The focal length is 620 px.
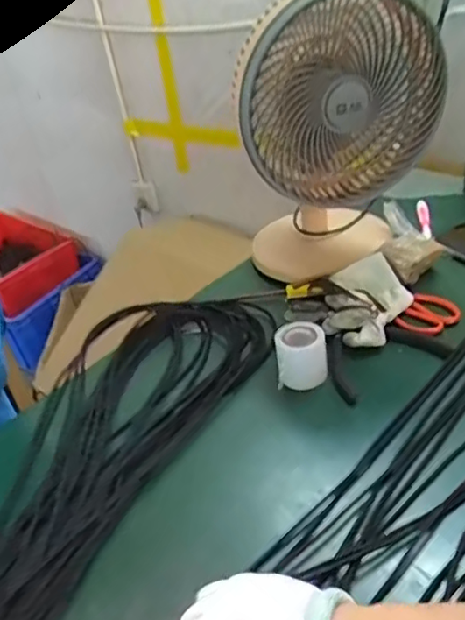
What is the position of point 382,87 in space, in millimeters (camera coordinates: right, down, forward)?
(173, -257, 726)

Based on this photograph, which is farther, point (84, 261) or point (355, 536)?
point (84, 261)

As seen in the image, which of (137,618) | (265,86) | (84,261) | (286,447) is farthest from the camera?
(84,261)

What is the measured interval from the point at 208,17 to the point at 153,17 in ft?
0.574

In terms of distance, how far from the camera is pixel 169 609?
451mm

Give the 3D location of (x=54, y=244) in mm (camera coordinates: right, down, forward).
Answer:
(-712, -260, 2515)

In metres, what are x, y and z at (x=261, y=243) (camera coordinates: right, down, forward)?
(0.041, -0.095, 0.886)

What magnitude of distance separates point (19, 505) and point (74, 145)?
180.1 cm

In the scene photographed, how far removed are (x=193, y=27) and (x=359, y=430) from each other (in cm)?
132.9

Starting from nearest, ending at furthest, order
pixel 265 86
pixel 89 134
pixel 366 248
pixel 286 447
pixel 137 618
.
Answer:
1. pixel 137 618
2. pixel 286 447
3. pixel 265 86
4. pixel 366 248
5. pixel 89 134

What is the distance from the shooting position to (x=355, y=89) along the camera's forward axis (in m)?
0.679

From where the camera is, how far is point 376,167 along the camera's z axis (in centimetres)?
81.8

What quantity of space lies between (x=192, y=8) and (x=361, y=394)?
128.9cm

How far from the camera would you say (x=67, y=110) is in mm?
2090

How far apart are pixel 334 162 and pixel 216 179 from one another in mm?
1105

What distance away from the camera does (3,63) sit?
7.302 feet

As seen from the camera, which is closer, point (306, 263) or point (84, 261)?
point (306, 263)

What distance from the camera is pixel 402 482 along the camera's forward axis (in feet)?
1.696

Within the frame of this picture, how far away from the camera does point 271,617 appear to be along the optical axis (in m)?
0.332

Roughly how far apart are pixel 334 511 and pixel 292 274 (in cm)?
38.0

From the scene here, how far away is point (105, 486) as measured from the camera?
540 millimetres

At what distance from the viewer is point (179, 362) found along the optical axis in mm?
706

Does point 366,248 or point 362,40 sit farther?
point 366,248
